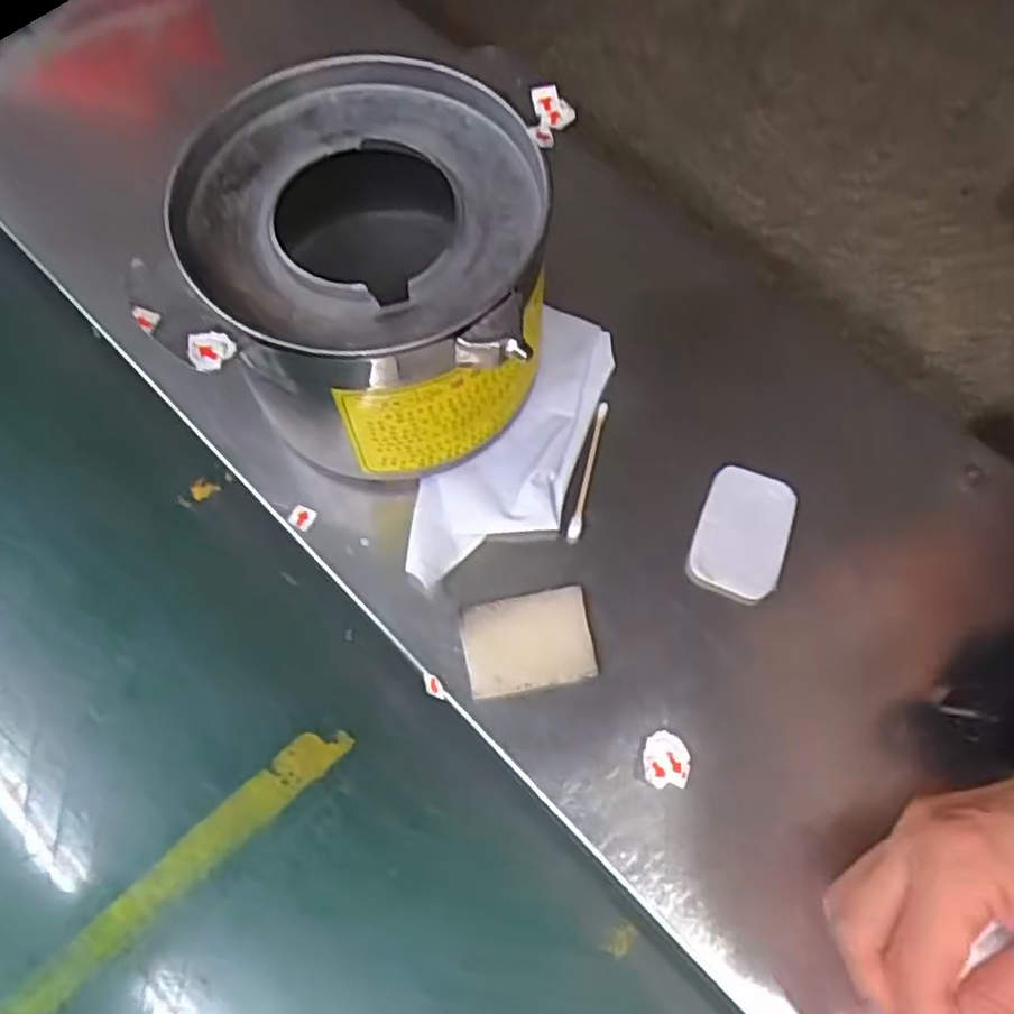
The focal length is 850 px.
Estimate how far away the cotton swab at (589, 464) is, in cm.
40.1
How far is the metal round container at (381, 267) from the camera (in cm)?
36.8
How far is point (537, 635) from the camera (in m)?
0.36
